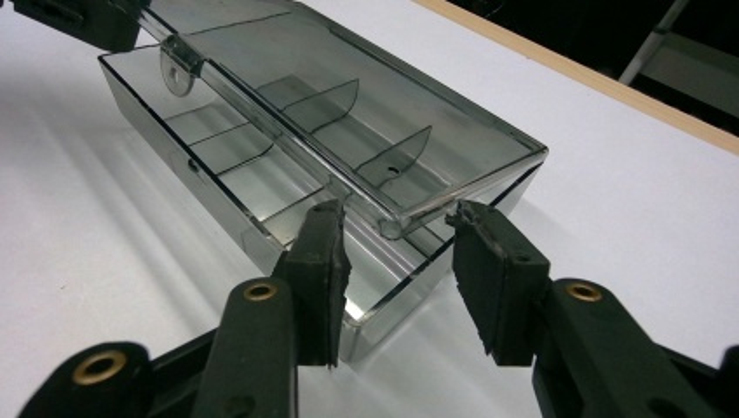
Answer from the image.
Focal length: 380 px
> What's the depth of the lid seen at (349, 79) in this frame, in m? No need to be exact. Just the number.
0.24
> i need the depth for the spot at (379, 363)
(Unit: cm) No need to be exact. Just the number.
15
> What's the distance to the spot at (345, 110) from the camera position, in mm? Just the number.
244
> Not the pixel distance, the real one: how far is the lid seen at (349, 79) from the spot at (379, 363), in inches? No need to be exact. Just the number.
7
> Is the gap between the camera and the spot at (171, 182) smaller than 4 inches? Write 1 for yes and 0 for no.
0
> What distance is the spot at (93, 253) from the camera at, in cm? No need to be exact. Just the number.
16
